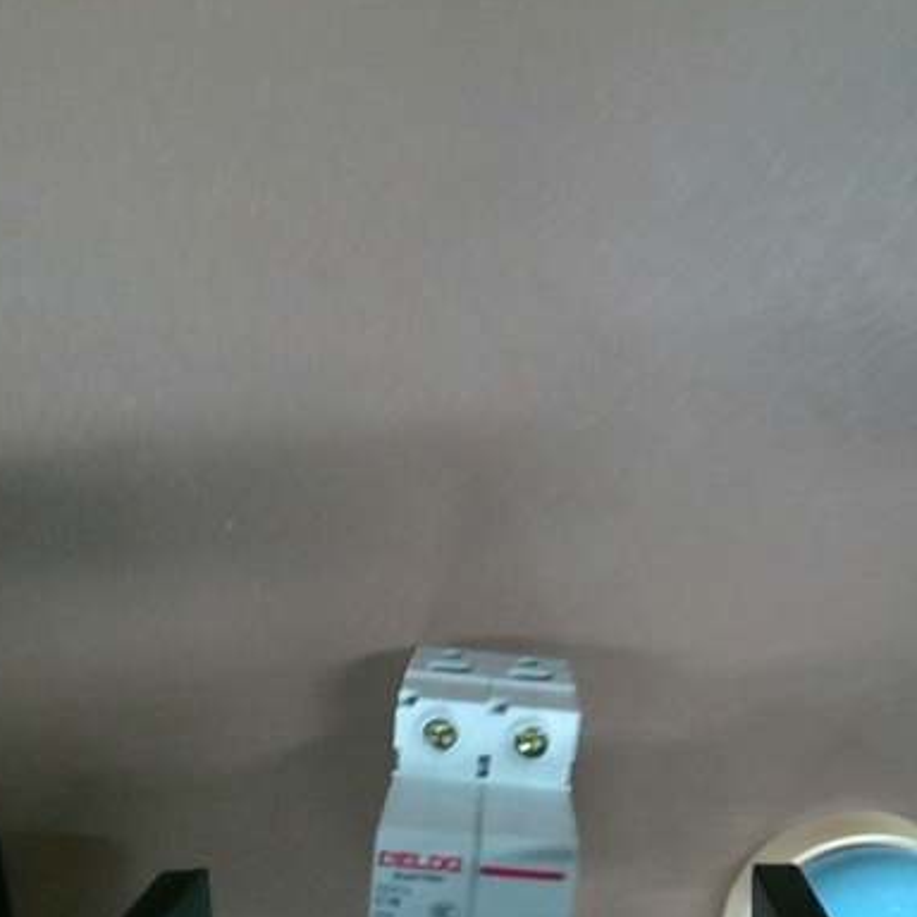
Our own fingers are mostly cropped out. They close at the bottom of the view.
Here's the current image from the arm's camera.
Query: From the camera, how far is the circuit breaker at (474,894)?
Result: 0.16m
